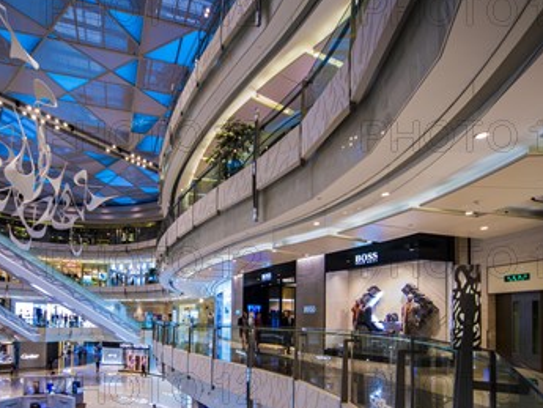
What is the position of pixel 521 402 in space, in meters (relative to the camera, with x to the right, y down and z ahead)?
(1.31, 1.05, 3.65)

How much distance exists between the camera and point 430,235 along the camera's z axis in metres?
14.1

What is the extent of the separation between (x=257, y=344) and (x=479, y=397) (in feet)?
20.5

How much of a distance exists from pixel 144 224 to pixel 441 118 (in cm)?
4553

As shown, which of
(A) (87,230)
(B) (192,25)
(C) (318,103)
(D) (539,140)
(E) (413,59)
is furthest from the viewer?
(A) (87,230)

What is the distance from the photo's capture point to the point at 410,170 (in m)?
7.86

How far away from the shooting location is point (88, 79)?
71.0 ft

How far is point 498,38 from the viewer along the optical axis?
13.9 feet

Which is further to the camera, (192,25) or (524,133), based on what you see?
(192,25)

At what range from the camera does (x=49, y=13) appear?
17.1 m

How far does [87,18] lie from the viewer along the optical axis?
56.7 feet

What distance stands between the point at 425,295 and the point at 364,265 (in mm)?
1781

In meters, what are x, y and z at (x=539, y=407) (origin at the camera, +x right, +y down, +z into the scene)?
(1.34, 1.03, 3.50)

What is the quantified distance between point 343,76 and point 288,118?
2.88 metres

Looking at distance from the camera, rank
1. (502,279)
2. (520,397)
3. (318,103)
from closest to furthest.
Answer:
(520,397) < (318,103) < (502,279)

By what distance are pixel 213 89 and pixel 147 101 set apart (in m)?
9.64

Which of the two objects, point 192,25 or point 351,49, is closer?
point 351,49

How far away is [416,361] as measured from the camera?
4778 millimetres

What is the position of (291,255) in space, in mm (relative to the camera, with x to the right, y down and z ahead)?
(546, 1432, 18397)

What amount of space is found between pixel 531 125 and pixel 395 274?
9914mm

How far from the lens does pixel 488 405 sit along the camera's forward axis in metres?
3.89

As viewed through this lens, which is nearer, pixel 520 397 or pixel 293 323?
pixel 520 397

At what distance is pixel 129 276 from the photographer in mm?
43893
